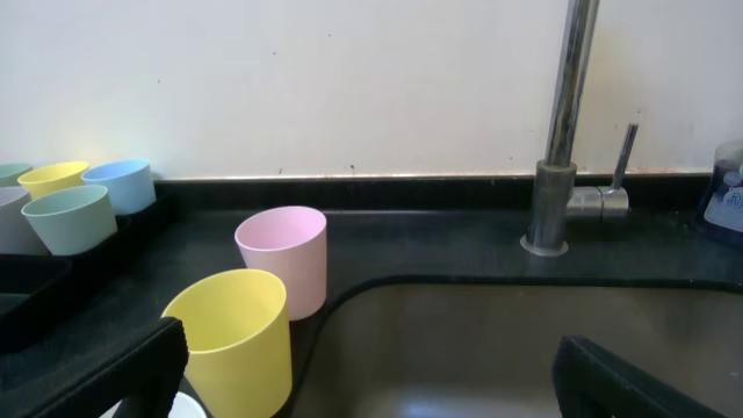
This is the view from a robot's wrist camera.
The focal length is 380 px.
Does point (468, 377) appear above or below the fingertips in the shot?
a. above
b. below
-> b
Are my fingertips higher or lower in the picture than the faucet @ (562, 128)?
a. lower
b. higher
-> a
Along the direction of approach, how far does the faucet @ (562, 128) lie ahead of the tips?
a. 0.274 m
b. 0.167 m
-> a
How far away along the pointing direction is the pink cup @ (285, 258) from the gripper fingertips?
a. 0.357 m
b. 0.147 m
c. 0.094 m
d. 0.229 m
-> b
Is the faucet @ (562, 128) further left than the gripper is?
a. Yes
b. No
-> b
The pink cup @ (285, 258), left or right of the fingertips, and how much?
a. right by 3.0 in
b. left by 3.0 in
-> b
